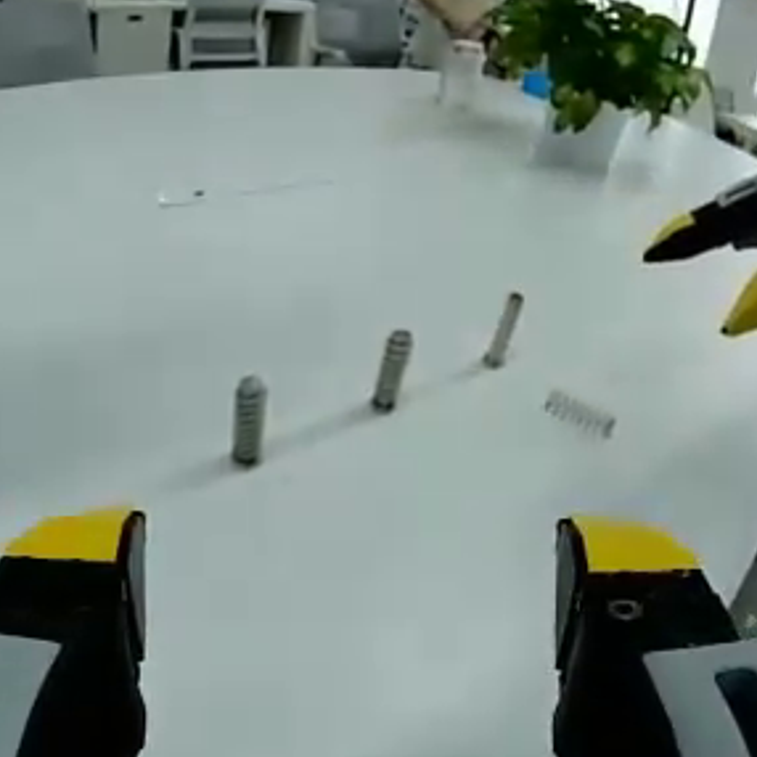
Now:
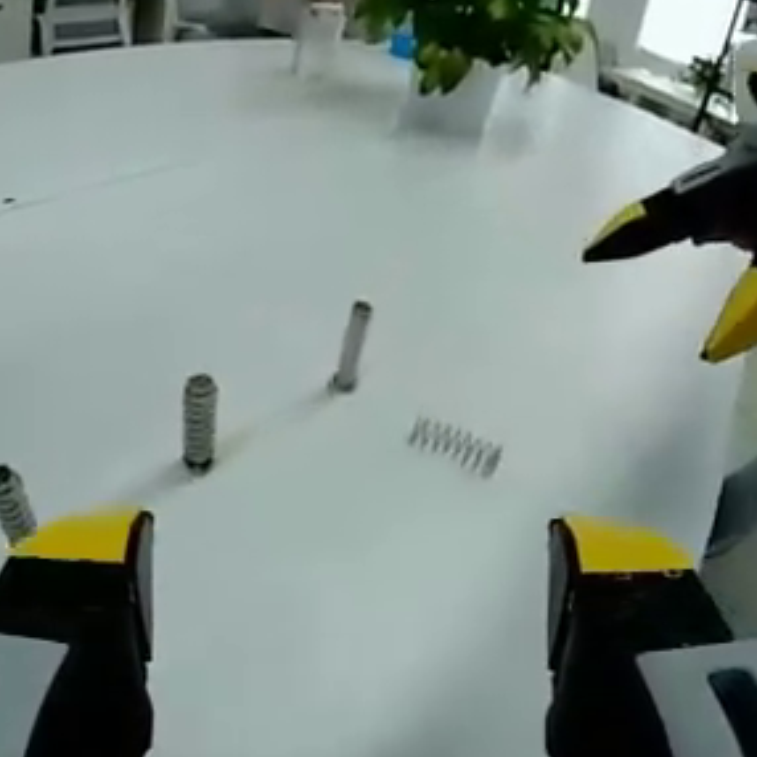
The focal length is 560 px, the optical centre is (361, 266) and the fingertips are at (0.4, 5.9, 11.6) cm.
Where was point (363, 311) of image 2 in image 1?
[517, 300]
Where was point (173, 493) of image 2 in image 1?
[351, 432]
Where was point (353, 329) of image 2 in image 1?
[507, 315]
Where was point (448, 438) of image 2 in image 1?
[574, 408]
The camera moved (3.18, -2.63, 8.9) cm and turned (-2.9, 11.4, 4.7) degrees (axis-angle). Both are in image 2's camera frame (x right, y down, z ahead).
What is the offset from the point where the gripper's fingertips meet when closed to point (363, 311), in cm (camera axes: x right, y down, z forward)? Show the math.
Same point in image 1: (517, 300)
Lens distortion: small
Without the rotation = (517, 300) rotated by (2.9, -11.4, -4.7) degrees = (403, 263)
Parallax in y = 263 - 311 = -48 px
Pixels from centre = 263 - 266 = -3 px
Depth = (focal length × move down - pixels from centre × move ahead) / parallax = (560 × (-2.63) - (-3) × 8.9) / (-48) = (-1472.8 - (-26.7)) / (-48) = -1446.1 / (-48) = 30.1 cm
Right of the camera = (x - centre x) × depth / focal length = (363 - 361) × 30.1 / 560 = 0.1 cm
Down from the camera = (y - centre y) × depth / focal length = (311 - 266) × 30.1 / 560 = 2.4 cm
Offset = (right, down, depth) - fingertips = (0.1, 2.4, 30.1) - (0.4, 5.9, 11.6) = (-0.3, -3.5, 18.5) cm
Between the fingers? no
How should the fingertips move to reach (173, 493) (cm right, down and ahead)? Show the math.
Same point in image 1: (351, 432)
Lens distortion: too large to triangulate
Depth by eye ≈ 24.2 cm
Right of the camera ≈ -9.0 cm
Down from the camera ≈ 10.9 cm
Offset = (right, down, depth) - fingertips = (-9.0, 10.9, 24.2) - (0.4, 5.9, 11.6) = (-9.4, 5.0, 12.6) cm
Between the fingers? no
